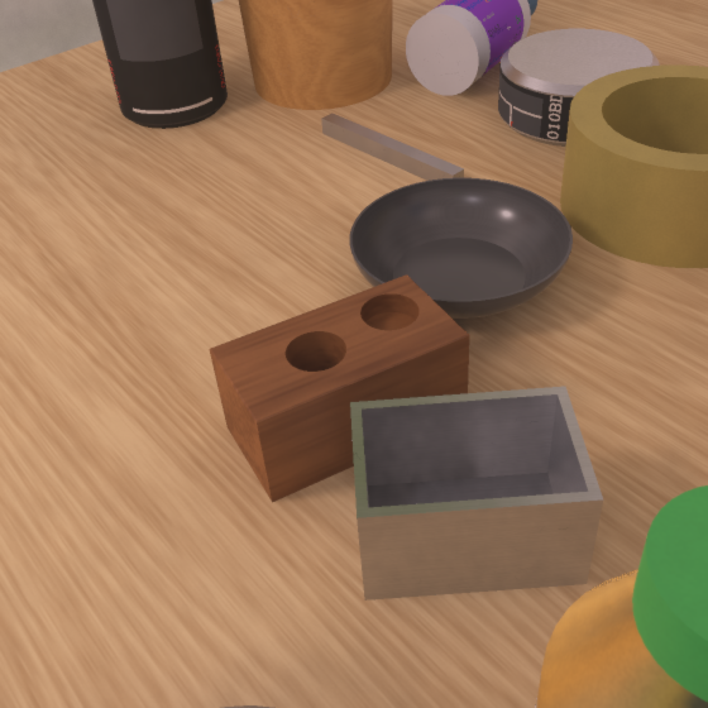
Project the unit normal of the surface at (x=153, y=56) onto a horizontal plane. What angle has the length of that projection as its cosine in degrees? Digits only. 0
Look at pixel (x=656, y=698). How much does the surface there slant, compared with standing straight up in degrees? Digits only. 28
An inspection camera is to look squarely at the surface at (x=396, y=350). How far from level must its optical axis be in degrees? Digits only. 90
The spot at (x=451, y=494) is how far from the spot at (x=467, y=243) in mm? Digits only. 151
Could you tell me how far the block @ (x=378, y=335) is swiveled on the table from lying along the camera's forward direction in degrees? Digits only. 65
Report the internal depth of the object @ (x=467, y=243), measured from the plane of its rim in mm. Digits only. 22
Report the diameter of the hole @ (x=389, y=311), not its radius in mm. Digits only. 21
